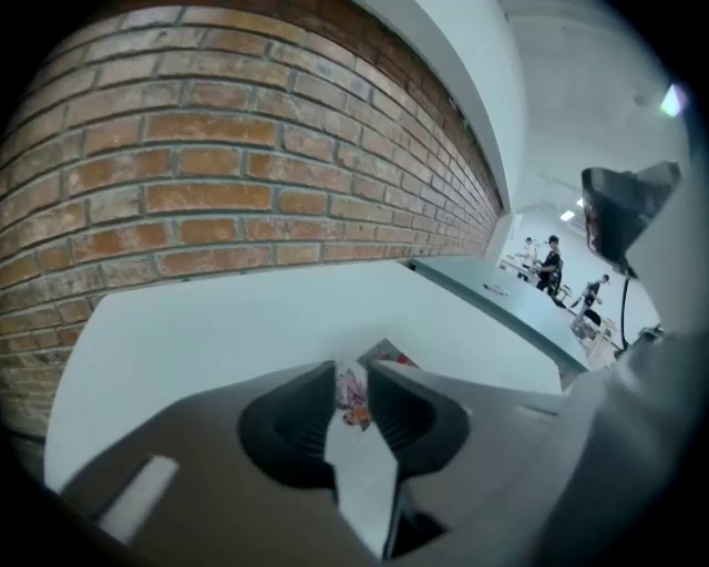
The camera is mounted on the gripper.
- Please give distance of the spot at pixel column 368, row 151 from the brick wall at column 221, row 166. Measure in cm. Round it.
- Close to 32 centimeters.
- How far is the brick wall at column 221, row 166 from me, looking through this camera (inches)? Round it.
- 8 inches from the camera.
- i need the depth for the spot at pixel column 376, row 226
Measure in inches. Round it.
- 19 inches.
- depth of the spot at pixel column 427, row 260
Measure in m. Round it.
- It's about 0.69 meters away.
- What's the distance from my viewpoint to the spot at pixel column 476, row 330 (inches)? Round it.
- I'd estimate 12 inches.
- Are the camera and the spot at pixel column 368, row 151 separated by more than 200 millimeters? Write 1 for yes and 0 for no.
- 1
